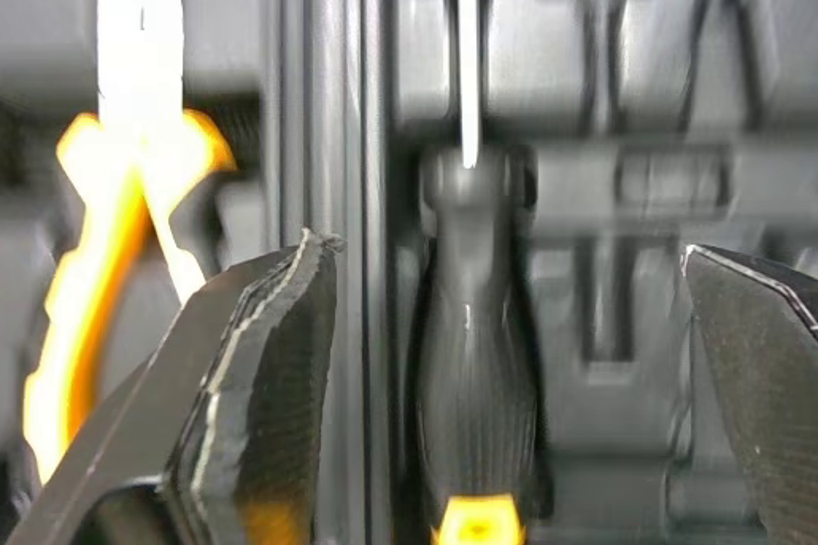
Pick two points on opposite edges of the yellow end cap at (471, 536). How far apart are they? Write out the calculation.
Real size ≈ 2.0 cm
Edge pixels: (432, 539), (524, 534)
Size in pixels = √((524 - 432)² + (539 - 534)²) = 92 px
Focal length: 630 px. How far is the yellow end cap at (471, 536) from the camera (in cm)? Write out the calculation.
Distance from the camera = focal length · real size / size in pixels = 630 · 2.0 / 92 = 13.7 cm
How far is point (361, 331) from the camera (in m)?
0.132
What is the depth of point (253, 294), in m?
0.074
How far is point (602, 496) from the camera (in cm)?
14.2
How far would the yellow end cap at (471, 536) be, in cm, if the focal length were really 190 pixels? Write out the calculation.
Distance from the camera = focal length · real size / size in pixels = 190 · 2.0 / 92 = 4.1 cm
